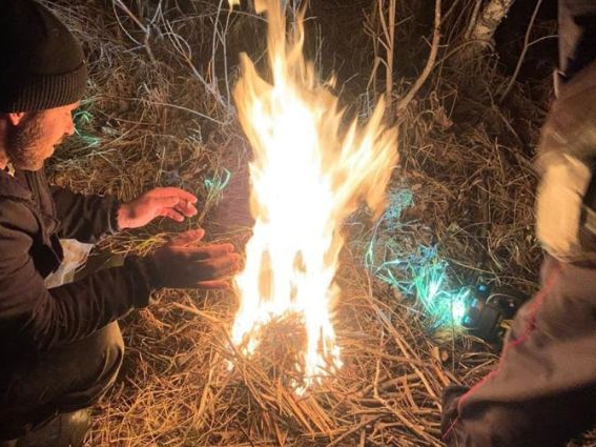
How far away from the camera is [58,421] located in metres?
2.51

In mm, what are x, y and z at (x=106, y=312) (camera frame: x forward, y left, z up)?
(2187, 883, -412)

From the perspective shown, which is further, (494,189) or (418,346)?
(494,189)

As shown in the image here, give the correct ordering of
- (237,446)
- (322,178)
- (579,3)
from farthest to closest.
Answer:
(322,178), (237,446), (579,3)

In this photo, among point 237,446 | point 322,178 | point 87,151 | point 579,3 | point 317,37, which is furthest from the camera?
point 317,37

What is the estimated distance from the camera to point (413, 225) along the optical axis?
3917mm

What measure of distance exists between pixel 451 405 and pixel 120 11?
4.82 m

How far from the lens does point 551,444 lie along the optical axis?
2.15m

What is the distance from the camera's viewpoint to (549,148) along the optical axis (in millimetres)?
1936

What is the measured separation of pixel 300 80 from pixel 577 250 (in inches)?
85.3

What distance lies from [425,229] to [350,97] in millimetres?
1646

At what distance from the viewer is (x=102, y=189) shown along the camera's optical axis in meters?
3.91

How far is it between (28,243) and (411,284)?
2.56 meters

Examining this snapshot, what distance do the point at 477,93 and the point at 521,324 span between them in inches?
127

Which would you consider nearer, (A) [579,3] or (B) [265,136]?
(A) [579,3]

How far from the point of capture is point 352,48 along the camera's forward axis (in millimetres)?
5188

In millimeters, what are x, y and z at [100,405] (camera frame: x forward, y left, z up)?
(2812, 1173, -1079)

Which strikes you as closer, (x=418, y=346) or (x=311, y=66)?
(x=418, y=346)

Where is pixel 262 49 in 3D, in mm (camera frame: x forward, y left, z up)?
(5025, 377, 1828)

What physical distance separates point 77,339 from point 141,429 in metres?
0.84

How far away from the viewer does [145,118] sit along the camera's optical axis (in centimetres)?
442

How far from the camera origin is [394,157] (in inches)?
164

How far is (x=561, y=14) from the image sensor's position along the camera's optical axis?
196 centimetres
